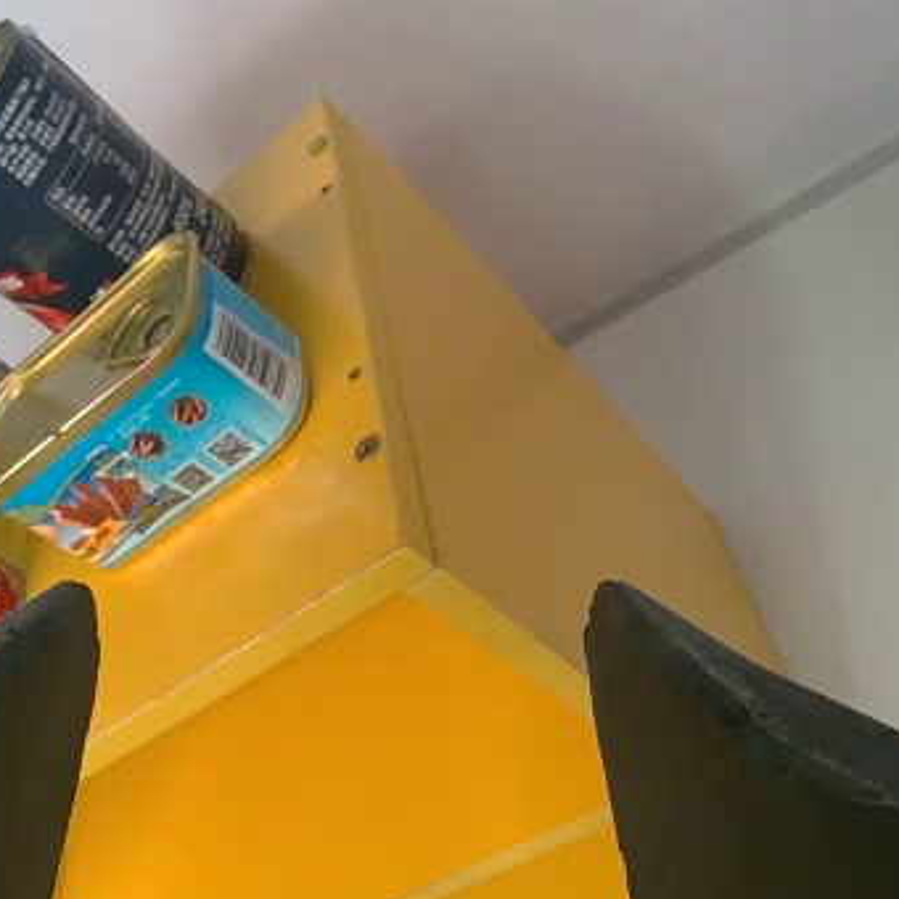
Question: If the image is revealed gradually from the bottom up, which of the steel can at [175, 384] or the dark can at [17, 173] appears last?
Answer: the dark can

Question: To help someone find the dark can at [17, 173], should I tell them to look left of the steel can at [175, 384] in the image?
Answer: yes

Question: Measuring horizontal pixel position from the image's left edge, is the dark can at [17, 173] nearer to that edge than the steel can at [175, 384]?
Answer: yes

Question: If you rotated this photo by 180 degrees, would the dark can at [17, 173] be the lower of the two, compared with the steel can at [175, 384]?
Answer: yes

